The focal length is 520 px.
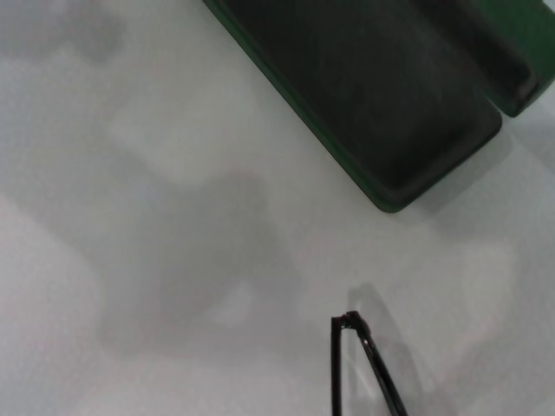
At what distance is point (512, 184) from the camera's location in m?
0.213

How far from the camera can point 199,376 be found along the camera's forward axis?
0.201 metres

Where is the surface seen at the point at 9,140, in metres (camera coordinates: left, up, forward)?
(0.114, 0.029, 0.221)

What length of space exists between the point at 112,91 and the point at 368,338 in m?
0.146

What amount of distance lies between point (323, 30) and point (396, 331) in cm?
12.4

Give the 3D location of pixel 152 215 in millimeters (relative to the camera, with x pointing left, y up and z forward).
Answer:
(53, -2, 214)

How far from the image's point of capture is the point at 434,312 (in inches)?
7.96

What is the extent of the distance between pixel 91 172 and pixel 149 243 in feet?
0.126

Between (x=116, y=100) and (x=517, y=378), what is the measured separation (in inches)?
7.60

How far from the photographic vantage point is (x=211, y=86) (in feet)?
0.739

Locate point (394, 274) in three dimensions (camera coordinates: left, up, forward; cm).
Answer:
(-4.3, -2.5, 20.5)

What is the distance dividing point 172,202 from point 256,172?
3.6 cm

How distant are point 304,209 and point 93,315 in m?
0.093

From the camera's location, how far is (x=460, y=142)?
0.208 meters

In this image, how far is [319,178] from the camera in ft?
0.709

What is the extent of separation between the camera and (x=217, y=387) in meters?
0.200

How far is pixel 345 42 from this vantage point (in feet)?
0.708

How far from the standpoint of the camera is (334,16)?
0.218 metres
